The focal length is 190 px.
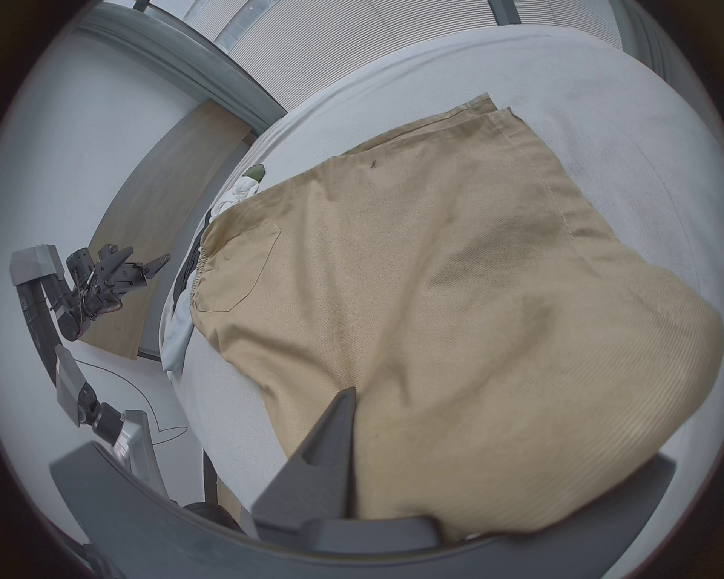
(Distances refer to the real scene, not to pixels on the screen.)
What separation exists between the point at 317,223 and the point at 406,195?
9.5 centimetres

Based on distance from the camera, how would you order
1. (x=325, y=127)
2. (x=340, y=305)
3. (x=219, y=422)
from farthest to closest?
(x=325, y=127) > (x=219, y=422) > (x=340, y=305)

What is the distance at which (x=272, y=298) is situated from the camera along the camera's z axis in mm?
177

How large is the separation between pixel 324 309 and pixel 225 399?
187 millimetres

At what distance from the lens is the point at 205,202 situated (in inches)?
31.83

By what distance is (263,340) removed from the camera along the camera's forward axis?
0.154m

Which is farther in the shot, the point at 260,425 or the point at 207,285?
the point at 207,285

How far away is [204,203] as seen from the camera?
0.806m

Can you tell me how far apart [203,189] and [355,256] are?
1.168 meters

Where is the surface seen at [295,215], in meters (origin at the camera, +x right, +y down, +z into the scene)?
(-0.081, -0.095, 0.227)

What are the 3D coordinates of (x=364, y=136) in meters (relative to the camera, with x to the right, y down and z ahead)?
(0.004, -0.199, 0.211)

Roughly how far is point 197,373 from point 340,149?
0.424m

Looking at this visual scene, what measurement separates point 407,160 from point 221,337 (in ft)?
0.858

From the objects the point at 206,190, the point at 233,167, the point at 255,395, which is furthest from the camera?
the point at 233,167

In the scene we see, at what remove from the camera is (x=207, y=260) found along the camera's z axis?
0.317m

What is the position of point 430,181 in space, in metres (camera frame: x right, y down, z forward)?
(0.055, -0.087, 0.136)

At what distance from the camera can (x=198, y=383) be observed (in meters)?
0.246

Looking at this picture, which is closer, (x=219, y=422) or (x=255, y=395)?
(x=255, y=395)

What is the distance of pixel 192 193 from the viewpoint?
73.5 centimetres

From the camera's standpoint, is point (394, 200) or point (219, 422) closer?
point (394, 200)

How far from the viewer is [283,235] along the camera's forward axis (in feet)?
0.753

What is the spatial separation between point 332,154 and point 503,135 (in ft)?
0.712

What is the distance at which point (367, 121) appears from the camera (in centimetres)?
22.6
